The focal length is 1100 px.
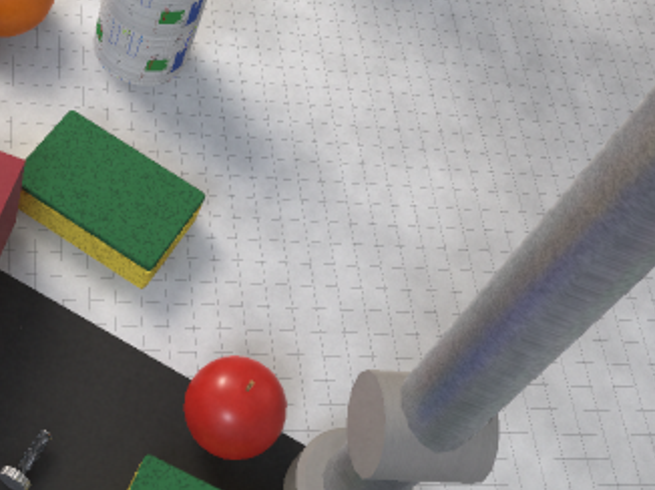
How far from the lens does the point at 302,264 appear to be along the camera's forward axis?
775 mm

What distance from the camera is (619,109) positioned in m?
0.948

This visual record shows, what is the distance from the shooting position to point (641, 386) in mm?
814

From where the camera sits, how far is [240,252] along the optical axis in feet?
2.505

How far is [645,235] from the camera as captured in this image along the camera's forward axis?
40.8 centimetres

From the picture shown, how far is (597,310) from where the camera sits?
1.481 ft

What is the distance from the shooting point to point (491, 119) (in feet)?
2.948

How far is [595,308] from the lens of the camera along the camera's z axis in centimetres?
44.9
